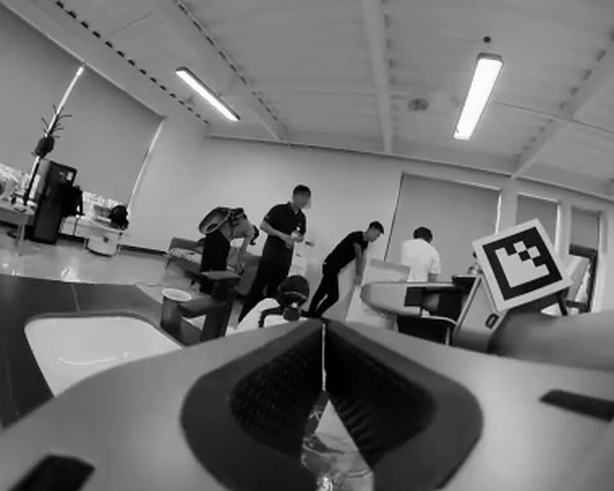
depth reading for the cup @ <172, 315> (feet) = 1.9
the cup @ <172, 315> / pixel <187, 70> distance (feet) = 9.7
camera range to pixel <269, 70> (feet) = 8.1
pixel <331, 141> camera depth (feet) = 12.3
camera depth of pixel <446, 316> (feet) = 0.7
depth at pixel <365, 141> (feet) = 11.6
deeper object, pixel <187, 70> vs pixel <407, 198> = pixel <407, 198>
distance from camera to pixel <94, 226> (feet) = 10.1
